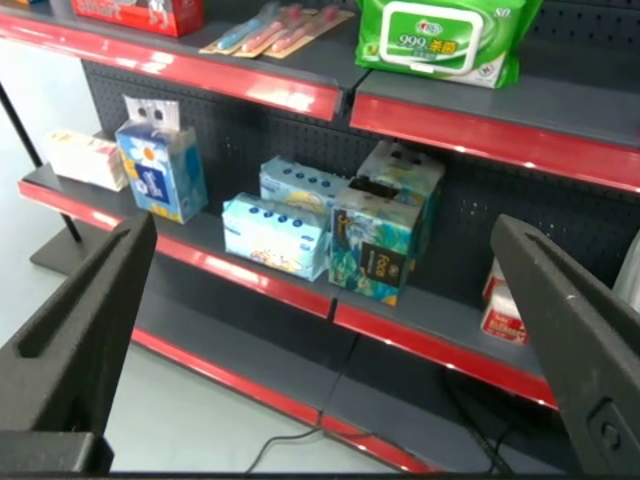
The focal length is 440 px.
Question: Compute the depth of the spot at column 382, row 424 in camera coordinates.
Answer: Roughly 100.7 centimeters.

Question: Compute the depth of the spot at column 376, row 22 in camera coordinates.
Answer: Roughly 54.4 centimeters.

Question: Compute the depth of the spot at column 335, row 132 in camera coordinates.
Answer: Roughly 89.7 centimeters.

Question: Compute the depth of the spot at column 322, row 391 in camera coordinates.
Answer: Roughly 105.1 centimeters.

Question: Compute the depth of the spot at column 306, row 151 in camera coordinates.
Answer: Roughly 95.1 centimeters.

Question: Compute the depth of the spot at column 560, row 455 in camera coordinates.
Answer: Roughly 98.4 centimeters.

